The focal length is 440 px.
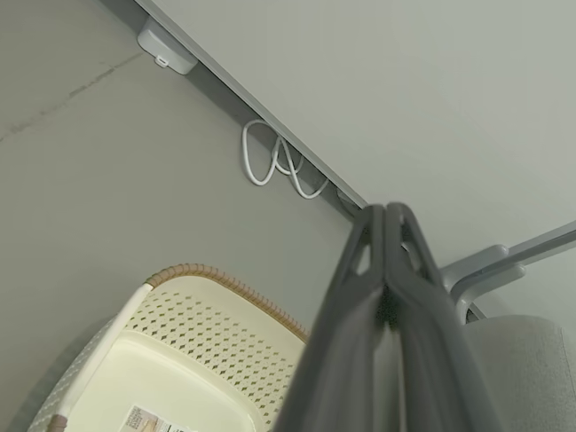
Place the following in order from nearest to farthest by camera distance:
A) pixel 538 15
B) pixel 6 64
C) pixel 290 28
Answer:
pixel 538 15, pixel 6 64, pixel 290 28

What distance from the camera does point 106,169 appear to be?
63.2 centimetres

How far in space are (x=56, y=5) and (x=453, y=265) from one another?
33.61 inches

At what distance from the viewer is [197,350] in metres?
0.561

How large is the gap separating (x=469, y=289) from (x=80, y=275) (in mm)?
771

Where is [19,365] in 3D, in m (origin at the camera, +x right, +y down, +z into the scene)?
(-0.252, 0.143, 0.486)

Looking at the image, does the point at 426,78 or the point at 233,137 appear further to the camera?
the point at 233,137

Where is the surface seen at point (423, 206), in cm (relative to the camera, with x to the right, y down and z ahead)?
(26.9, -1.8, 83.6)

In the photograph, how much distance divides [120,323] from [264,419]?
0.291 metres

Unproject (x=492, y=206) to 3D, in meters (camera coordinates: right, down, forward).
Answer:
(0.396, -0.017, 0.789)

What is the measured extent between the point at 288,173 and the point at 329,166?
85mm

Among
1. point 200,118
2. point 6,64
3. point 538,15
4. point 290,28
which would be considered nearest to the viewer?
point 538,15

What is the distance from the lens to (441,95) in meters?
0.663

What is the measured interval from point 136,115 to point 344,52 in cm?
32.5

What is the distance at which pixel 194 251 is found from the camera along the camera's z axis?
26.22 inches

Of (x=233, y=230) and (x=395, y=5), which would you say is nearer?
(x=395, y=5)

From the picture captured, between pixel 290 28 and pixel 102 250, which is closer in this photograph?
pixel 102 250

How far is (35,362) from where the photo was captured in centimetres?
49.5

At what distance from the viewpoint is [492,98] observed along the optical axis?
63.8 centimetres

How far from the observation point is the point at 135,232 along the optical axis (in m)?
0.622

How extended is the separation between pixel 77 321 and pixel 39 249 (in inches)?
3.50

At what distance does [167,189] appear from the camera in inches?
26.81

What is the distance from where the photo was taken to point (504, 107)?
25.37 inches
